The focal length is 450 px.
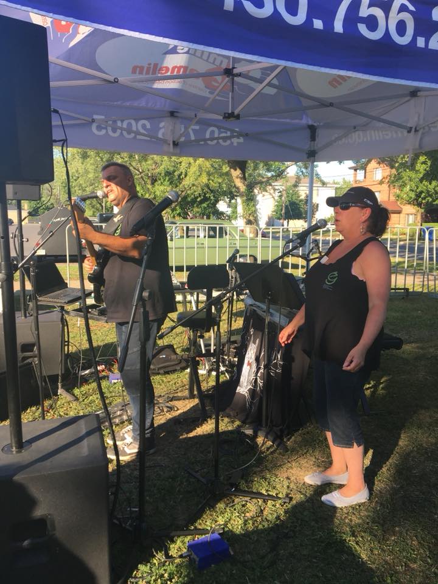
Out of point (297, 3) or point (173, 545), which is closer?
point (297, 3)

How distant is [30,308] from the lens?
4.90 m

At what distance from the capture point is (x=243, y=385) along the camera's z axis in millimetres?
3984

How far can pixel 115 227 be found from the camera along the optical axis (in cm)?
306

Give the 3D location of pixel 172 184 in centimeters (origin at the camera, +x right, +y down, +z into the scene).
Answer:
(-297, -685, 2902)

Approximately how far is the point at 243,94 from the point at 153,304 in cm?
419

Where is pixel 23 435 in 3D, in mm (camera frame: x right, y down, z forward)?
(-899, 662, 2092)

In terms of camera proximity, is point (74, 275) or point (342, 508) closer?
point (342, 508)

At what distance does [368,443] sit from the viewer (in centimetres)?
357

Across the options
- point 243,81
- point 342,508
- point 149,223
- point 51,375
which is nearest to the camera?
point 149,223

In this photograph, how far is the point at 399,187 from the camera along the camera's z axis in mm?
27578

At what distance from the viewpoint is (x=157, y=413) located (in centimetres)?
409

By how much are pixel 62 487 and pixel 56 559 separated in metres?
0.30

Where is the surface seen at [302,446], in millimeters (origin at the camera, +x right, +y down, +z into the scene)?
(650, 1203, 3533)

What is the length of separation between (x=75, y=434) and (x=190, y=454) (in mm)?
1473

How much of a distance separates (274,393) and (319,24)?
271 centimetres

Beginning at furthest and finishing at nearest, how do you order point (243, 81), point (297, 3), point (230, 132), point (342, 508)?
point (230, 132) > point (243, 81) > point (342, 508) > point (297, 3)

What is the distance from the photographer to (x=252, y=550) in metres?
2.42

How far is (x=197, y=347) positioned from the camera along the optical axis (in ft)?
18.2

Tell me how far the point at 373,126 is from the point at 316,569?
5994mm

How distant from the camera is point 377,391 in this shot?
15.2 feet

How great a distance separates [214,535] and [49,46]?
475cm

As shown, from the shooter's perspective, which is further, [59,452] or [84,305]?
[84,305]
